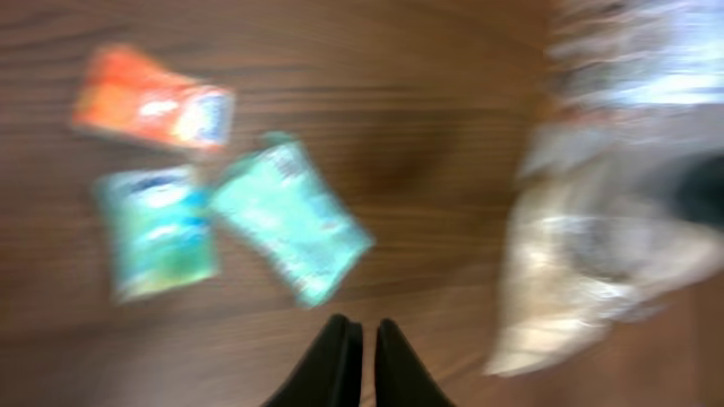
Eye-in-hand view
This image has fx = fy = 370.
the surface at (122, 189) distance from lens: 21.3 cm
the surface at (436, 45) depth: 38.7 cm
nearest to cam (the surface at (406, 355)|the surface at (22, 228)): the surface at (406, 355)
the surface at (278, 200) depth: 26.5 cm
